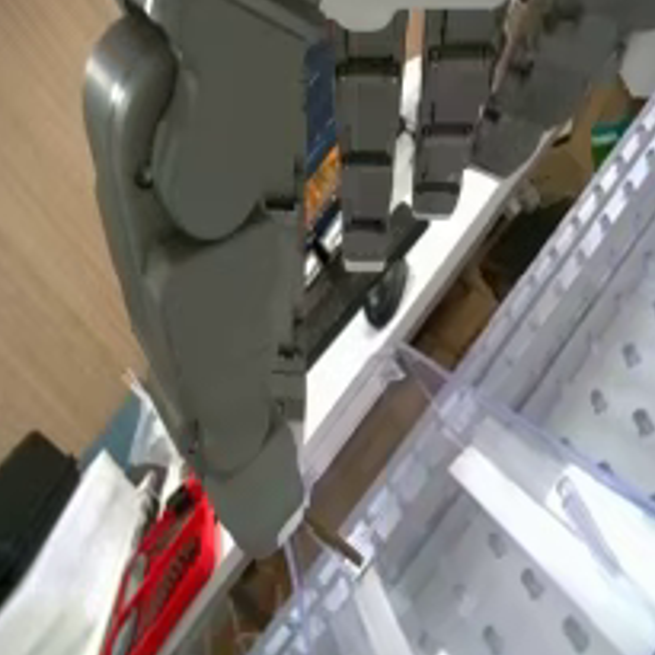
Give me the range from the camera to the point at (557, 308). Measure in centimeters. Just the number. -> 27.4
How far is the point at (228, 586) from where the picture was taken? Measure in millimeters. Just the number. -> 596
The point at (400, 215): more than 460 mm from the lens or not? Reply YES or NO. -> YES
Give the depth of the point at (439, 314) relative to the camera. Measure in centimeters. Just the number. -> 191.4
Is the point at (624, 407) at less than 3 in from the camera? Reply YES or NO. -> NO
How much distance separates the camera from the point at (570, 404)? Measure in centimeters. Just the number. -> 22.6
